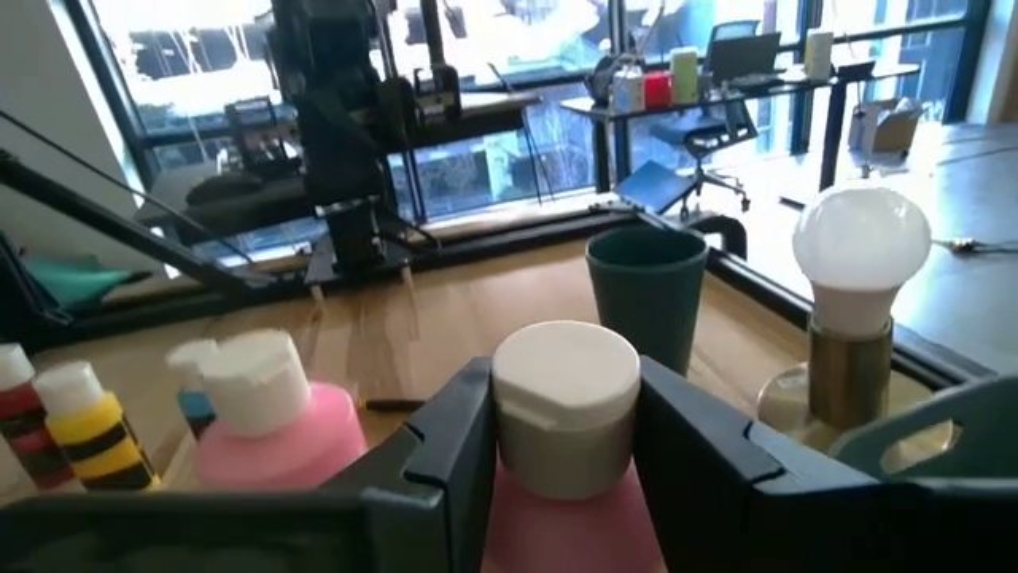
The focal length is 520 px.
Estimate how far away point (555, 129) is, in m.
3.62
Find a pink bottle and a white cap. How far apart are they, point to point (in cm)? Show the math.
Pink bottle: at (280, 440), depth ≈ 15.2 cm
White cap: at (252, 374), depth ≈ 14.5 cm
Difference across the image ≈ 2.1 cm
Depth difference = 15.2 − 14.5 = 0.7 cm
Total distance = √(difference across the image² + depth difference²) = √(2.1² + 0.7²) = 2.2 cm
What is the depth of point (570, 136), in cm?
363.7
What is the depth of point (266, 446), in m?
0.15
